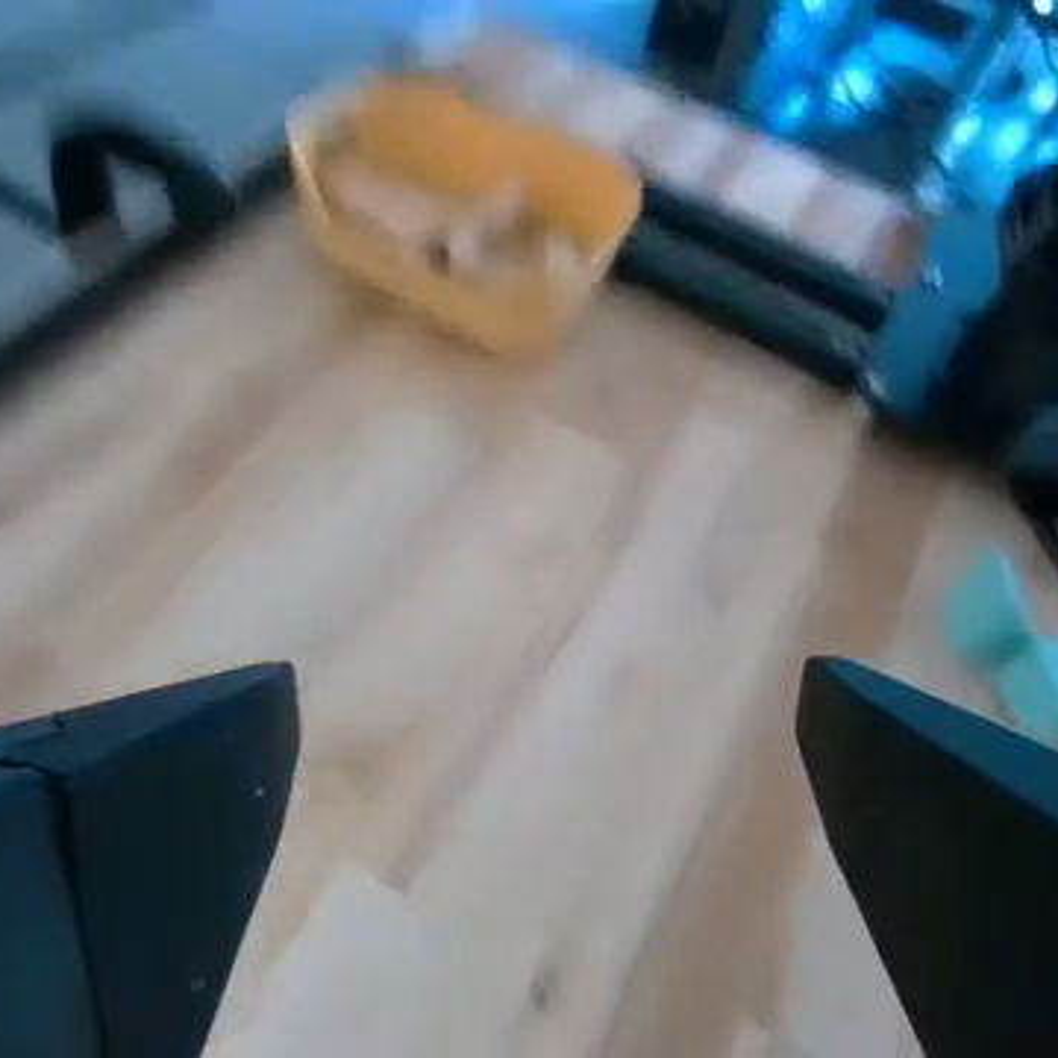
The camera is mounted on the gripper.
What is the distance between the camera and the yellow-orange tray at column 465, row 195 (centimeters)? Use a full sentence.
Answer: The camera sees the yellow-orange tray at column 465, row 195 at a depth of 48.6 cm.
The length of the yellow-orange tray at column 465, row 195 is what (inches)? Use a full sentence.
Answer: The longest visible dimension of the yellow-orange tray at column 465, row 195 is 6.5 in.
